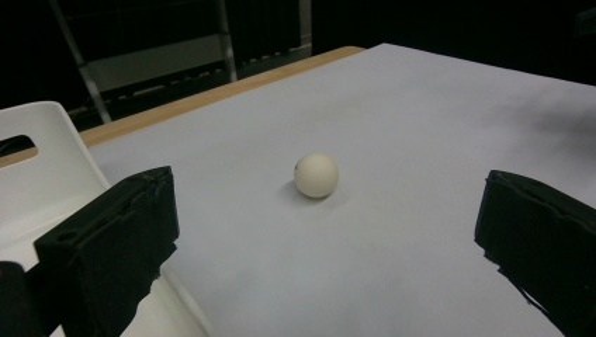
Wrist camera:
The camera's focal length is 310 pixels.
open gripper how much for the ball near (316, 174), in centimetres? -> About 3.8 centimetres across.
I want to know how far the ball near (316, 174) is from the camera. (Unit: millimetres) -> 258 millimetres, roughly.
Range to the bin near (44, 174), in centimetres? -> Looks like 25.6 centimetres.
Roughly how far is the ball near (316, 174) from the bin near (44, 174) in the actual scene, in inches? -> Estimated: 9.1 inches.
